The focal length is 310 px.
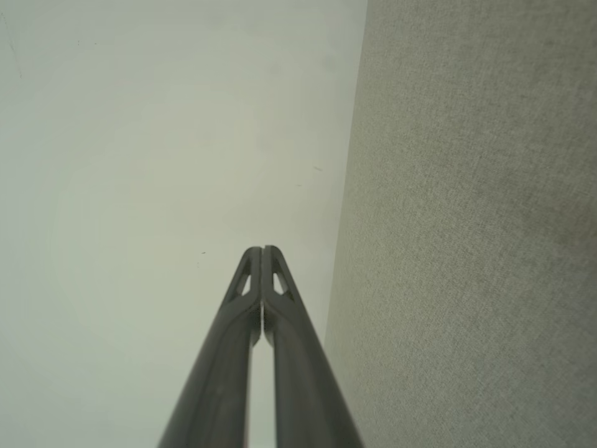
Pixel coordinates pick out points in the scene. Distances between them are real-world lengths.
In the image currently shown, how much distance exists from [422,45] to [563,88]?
129mm

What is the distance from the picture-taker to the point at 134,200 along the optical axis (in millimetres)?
488

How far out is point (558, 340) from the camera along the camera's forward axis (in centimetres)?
13.4

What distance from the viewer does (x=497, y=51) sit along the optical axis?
0.169 metres

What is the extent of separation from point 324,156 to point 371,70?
197 millimetres

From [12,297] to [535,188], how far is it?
0.735 meters

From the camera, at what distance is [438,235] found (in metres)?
0.217

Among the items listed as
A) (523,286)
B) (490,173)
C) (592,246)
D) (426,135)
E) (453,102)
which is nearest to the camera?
(592,246)

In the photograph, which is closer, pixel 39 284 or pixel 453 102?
pixel 453 102

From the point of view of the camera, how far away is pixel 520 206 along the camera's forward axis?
155mm

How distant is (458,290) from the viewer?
19.6cm

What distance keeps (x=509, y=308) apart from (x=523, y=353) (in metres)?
0.022

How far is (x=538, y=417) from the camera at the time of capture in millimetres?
141

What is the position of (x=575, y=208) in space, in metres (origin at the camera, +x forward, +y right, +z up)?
(0.130, 0.112, 0.006)

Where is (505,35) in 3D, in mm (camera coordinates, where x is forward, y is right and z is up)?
(164, 104, 94)

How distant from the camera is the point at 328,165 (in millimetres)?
537

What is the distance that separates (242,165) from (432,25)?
1.088ft

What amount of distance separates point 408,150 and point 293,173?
0.285 m

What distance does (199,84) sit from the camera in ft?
1.515

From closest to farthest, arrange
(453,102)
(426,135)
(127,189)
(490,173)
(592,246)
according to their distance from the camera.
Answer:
(592,246)
(490,173)
(453,102)
(426,135)
(127,189)

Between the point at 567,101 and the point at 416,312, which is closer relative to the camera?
the point at 567,101

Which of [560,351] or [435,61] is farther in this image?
[435,61]

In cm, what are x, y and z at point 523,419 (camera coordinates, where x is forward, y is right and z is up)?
(14.9, 11.2, -9.7)
